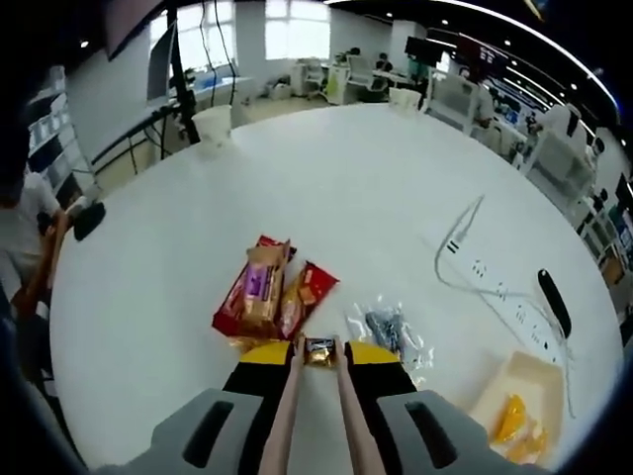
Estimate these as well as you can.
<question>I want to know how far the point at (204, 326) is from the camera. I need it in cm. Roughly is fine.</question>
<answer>Approx. 15 centimeters.</answer>
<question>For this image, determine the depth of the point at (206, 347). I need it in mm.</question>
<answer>Approx. 136 millimeters.</answer>
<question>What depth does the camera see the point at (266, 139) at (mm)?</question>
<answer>Approx. 363 millimeters.</answer>
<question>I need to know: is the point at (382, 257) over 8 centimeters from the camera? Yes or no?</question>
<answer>Yes.</answer>
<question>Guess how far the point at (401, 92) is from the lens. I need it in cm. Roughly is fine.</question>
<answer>Approx. 51 centimeters.</answer>
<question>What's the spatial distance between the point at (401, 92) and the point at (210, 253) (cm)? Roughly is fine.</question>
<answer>Approx. 70 centimeters.</answer>
